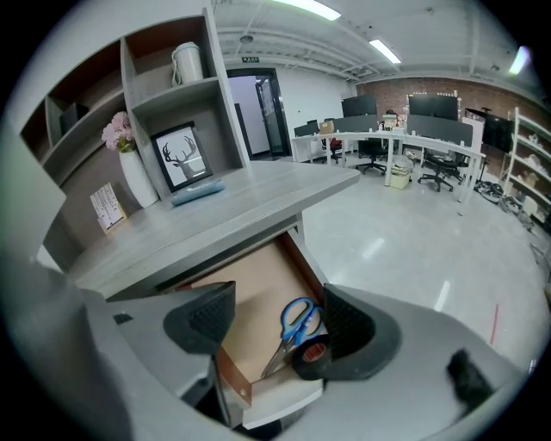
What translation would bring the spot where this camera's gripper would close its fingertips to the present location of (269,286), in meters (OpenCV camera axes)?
(-0.007, 0.054, 0.090)

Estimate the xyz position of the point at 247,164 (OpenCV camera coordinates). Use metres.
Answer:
(-0.098, -0.177, 0.384)

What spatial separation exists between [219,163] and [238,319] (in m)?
0.475

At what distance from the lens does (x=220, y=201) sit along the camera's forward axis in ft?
0.506

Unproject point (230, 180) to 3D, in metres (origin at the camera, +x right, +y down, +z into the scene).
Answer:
(-0.099, -0.082, 0.251)

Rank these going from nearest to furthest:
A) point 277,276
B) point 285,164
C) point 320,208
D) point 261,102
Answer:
point 277,276, point 285,164, point 320,208, point 261,102

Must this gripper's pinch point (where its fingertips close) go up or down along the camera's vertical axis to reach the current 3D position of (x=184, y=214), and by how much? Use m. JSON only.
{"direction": "up", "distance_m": 0.060}

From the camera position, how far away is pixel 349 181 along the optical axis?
138mm

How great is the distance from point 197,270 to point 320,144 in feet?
13.484

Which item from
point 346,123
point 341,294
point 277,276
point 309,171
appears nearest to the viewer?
point 341,294

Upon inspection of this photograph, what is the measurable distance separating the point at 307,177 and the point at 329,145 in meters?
2.650

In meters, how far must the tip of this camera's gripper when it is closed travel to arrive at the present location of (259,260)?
0.108

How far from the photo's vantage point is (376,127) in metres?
1.328

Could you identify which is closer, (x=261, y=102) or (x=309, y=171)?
(x=309, y=171)

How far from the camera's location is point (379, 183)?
5.487 ft

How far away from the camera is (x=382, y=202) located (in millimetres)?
1271

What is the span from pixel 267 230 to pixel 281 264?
8.8cm

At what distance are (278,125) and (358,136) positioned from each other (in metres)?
2.119

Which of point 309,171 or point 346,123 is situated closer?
point 309,171

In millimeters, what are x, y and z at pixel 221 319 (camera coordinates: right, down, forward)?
(-36, 63, 66)

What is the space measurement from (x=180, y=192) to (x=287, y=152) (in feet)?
11.528

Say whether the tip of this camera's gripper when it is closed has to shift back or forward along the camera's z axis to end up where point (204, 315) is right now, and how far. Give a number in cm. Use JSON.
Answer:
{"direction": "back", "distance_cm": 5.5}

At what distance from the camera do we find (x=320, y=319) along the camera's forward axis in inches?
7.17

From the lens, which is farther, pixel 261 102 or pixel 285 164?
pixel 261 102

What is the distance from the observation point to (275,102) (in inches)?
101.94

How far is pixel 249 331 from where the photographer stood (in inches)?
6.37

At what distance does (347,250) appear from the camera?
0.892 meters
